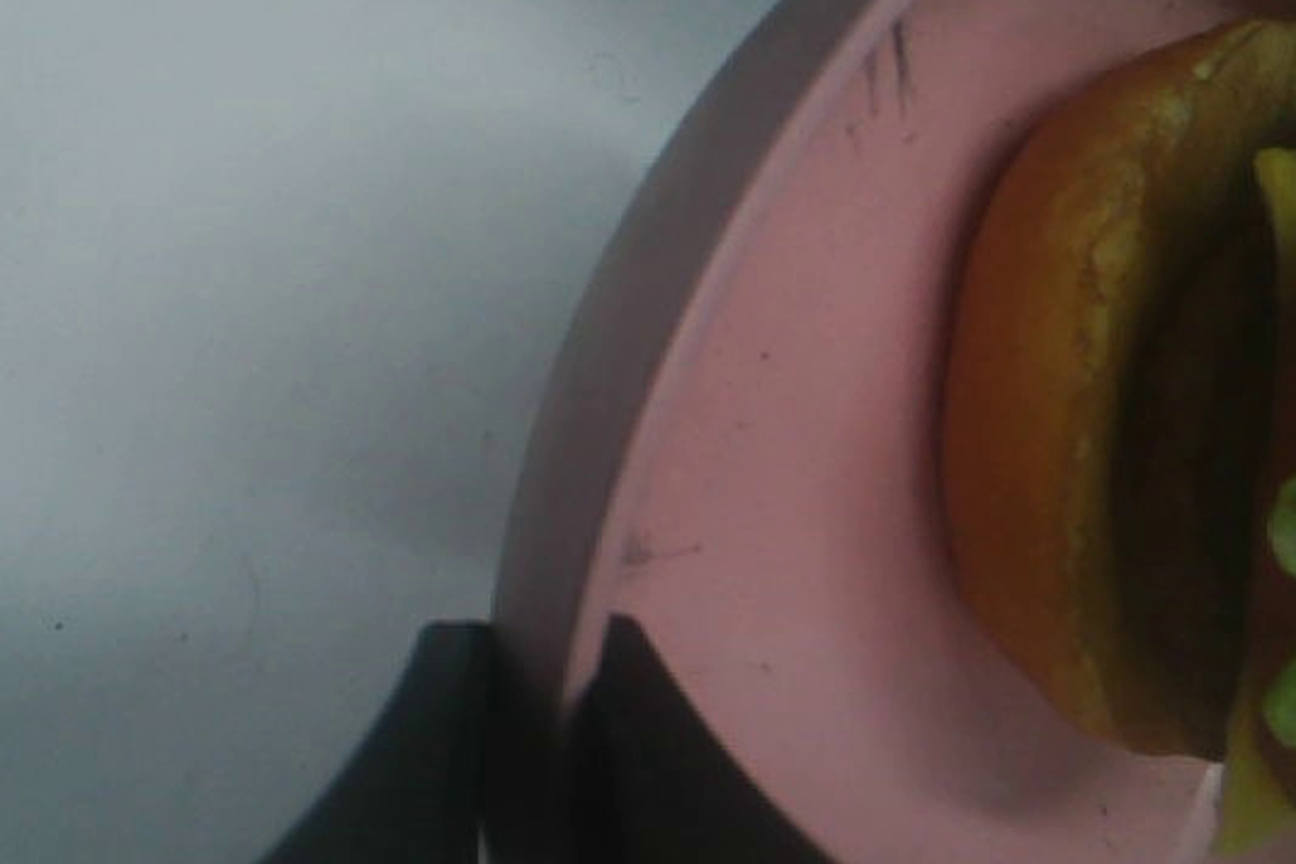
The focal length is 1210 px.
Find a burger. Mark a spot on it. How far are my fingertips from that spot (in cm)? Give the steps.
Where the fingertips would meet: at (526, 707), depth ≈ 12.0 cm
Burger: at (1105, 416), depth ≈ 14.7 cm
Forward = object depth − fingertip depth = 14.7 − 12.0 = 2.7 cm
Right of the fingertips ≈ 7.0 cm
Down from the fingertips ≈ -2.8 cm
Straight-line distance = √(forward² + right² + down²) = √(2.7² + 7.0² + (-2.8)²) = 8.0 cm
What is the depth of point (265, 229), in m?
0.248
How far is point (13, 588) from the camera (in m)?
0.228
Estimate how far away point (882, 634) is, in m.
0.168
